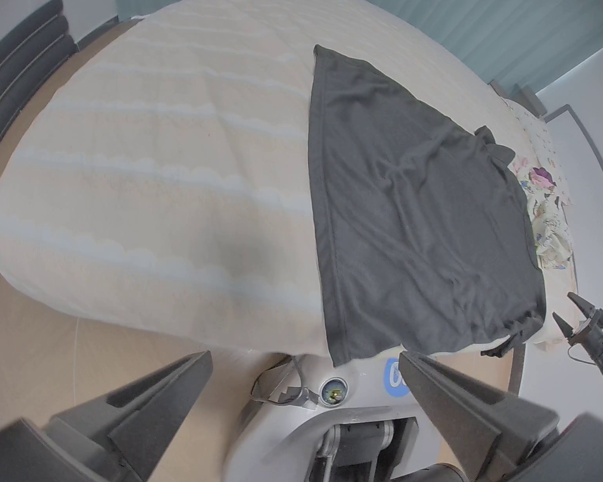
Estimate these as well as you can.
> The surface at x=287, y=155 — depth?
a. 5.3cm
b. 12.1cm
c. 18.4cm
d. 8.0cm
c
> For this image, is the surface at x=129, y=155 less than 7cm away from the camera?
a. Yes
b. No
b
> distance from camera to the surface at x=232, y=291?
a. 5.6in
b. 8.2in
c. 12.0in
a
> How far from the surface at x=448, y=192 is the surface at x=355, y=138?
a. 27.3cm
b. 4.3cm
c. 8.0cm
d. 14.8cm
d
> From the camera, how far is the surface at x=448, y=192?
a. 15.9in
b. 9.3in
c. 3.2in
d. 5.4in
b
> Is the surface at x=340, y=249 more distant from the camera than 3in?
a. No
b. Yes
b
